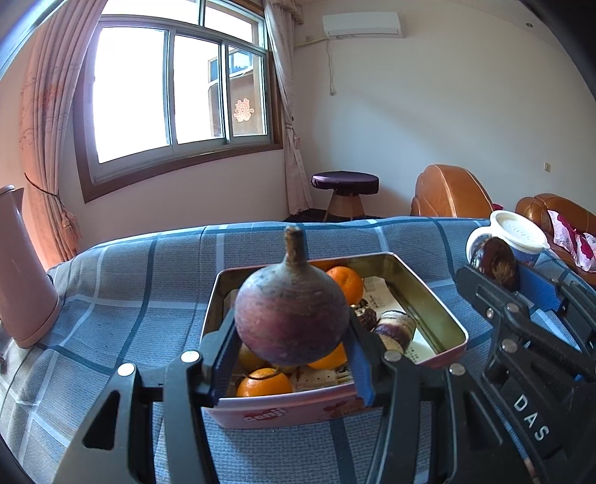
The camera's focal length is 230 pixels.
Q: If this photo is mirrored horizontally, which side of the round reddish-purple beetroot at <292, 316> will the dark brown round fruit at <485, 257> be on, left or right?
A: Left
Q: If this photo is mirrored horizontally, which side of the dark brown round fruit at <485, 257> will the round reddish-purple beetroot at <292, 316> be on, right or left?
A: Right
